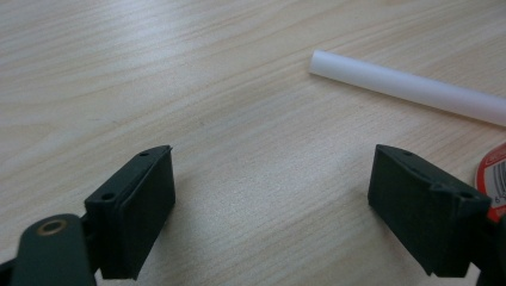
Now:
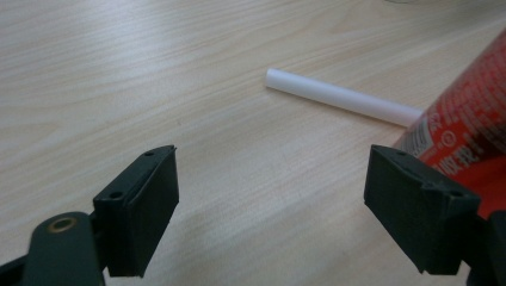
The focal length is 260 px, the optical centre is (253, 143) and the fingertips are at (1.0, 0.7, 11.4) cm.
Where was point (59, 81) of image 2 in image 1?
[56, 71]
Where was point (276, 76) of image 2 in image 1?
[324, 60]
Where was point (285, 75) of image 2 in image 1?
[335, 58]
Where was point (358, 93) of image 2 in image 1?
[431, 81]
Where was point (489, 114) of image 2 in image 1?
out of view
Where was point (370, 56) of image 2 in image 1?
[440, 33]
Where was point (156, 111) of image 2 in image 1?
[173, 107]
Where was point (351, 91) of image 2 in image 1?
[421, 78]
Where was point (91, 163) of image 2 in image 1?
[94, 176]
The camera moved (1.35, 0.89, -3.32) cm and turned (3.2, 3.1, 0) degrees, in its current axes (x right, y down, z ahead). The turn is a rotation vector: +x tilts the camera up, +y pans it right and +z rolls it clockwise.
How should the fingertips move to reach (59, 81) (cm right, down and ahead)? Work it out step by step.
Same point in image 1: (56, 71)
Lens distortion: small
Without the rotation = (56, 71) rotated by (-3.2, -3.1, 0) degrees = (36, 84)
Disparity in x = 36 − 59 = -23 px
Pixels from centre = 36 − 253 = -217 px
Depth = (focal length × move right − pixels from centre × move ahead) / disparity = (260 × 1.35 − (-217) × (-3.32)) / (-23) = (351 − 720.44) / (-23) = -369.44 / (-23) = 16.1 cm
Right of the camera ≈ -12.2 cm
Down from the camera ≈ -3.9 cm
Offset = (right, down, depth) − fingertips = (-12.2, -3.9, 16.1) − (1.0, 0.7, 11.4) = (-13.2, -4.6, 4.7) cm
If I closed now, would that point be between the fingertips? no
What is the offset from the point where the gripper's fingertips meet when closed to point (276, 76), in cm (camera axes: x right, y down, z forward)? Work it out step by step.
Same point in image 1: (324, 60)
Lens distortion: small
Without the rotation = (324, 60) rotated by (-3.2, -3.1, 0) degrees = (308, 77)
Disparity in x = 308 − 276 = 32 px
Pixels from centre = 308 − 253 = 55 px
Depth = (focal length × move right − pixels from centre × move ahead) / disparity = (260 × 1.35 − 55 × (-3.32)) / 32 = (351 − (-182.6)) / 32 = 533.6 / 32 = 16.7 cm
Right of the camera = (x − centre x) × depth / focal length = (276 − 253) × 16.7 / 260 = 1.5 cm
Down from the camera = (y − centre y) × depth / focal length = (76 − 143) × 16.7 / 260 = -4.3 cm
Offset = (right, down, depth) − fingertips = (1.5, -4.3, 16.7) − (1.0, 0.7, 11.4) = (0.5, -5.0, 5.3) cm
If I closed now, would that point be between the fingertips? no
